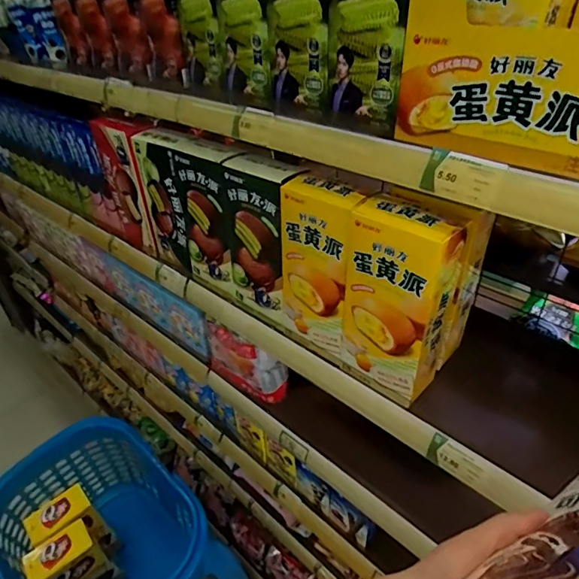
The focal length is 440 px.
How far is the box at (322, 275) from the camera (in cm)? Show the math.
Endpoints: (326, 177), (301, 337)
Real span ≈ 21.4 cm
Span in the image = √((326 − 301)² + (337 − 177)²) = 162 px
Depth = focal length × real span ÷ span in the image = 440 × 21.4 ÷ 162 = 58.1 cm
